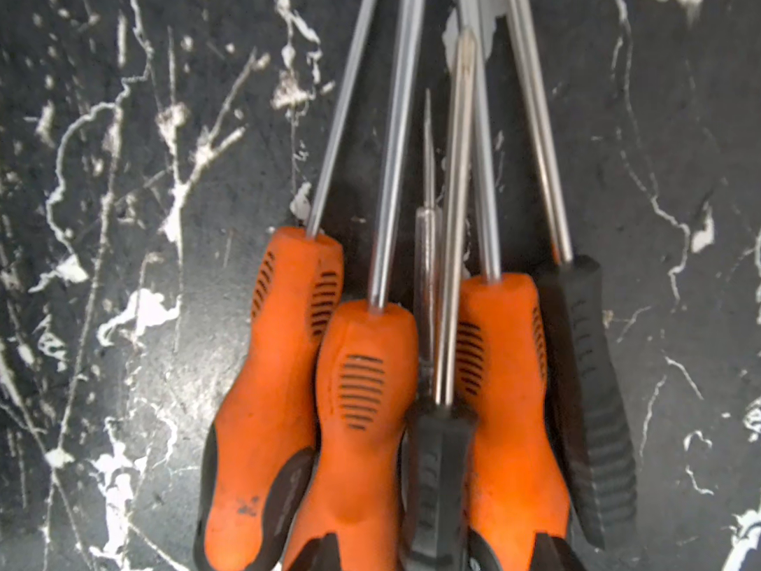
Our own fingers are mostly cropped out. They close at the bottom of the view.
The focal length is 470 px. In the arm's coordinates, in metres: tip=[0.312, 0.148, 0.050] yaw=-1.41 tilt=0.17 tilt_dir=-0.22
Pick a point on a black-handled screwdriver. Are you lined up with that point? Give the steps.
Black-handled screwdriver: pixel (438, 463)
Spot straight below the gripper: (441, 527)
Gap right in the picture ≈ -0.001 m
Gap up in the picture ≈ 0.014 m
Picture right, in the arm's axes = (cos(yaw), sin(yaw)) = (cos(-1.41), sin(-1.41)) = (0.160, -0.987)
Picture up, in the arm's axes = (-sin(yaw), cos(yaw)) = (0.987, 0.160)
Move = gap right × picture right + gap up × picture up = -0.001 × (0.160, -0.987) + 0.014 × (0.987, 0.160) = (0.014, 0.003) m
New position = tip + move = (0.312, 0.148) + (0.014, 0.003) = (0.326, 0.151) m
Distance to move = √(0.014² + 0.003²) = 0.014 m
Lined up (within 0.02 m)? 0.014 < 0.02, so yes
